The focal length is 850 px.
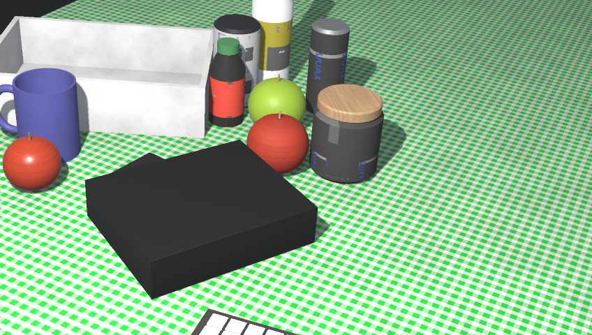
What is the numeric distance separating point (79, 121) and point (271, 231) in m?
0.37

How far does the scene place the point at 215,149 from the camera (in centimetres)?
102.7

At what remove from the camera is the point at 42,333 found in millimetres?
810

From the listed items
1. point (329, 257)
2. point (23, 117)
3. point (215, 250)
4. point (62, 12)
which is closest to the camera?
point (215, 250)

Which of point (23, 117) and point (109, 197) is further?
point (23, 117)

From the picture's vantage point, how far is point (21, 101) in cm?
102.1

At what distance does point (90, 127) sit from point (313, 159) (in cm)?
30.7

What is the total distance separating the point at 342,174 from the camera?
1061 mm

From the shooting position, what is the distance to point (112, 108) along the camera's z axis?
1124 millimetres

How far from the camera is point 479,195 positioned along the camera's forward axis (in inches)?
42.33

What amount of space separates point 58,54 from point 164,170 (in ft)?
1.36

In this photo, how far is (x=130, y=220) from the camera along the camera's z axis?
2.921ft

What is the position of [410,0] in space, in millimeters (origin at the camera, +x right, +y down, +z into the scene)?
(223, -327, 1664)

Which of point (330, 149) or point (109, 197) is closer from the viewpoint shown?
point (109, 197)

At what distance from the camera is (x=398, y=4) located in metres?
1.64

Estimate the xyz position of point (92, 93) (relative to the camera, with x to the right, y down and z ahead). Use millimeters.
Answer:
(-266, -96, 1113)

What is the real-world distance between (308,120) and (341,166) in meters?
0.17
